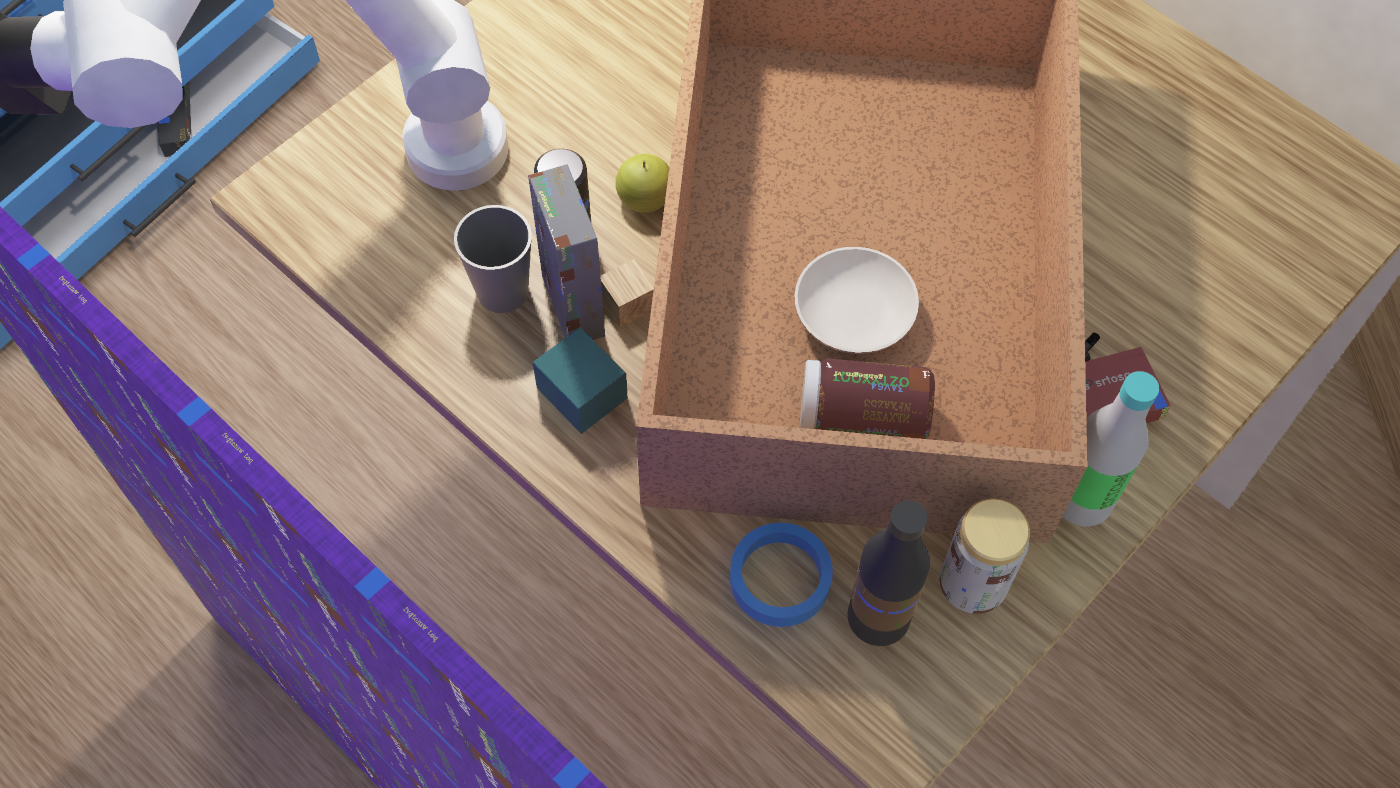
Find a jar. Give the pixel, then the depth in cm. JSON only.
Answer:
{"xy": [868, 398], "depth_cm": 156.7}

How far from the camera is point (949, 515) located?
5.063 feet

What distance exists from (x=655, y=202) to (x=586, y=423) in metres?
0.264

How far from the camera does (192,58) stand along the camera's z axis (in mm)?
2724

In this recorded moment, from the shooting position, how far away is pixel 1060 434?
1.496 m

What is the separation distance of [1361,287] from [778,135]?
0.645 m

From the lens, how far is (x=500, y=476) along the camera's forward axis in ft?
8.242

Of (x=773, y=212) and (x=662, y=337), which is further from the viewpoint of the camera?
(x=773, y=212)

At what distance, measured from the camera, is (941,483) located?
1.484 m

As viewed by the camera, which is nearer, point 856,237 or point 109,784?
point 856,237

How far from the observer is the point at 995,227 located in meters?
1.749

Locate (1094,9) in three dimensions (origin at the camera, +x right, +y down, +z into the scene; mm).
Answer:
(463, -451, 1901)

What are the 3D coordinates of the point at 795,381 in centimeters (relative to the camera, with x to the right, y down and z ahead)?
(9.8, -1.3, 165.6)

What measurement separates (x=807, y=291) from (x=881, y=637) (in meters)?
0.385

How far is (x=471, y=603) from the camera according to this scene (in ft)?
7.915

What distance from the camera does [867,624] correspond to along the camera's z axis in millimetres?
1488

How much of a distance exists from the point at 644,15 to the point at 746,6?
0.143 metres

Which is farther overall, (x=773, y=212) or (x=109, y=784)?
(x=109, y=784)
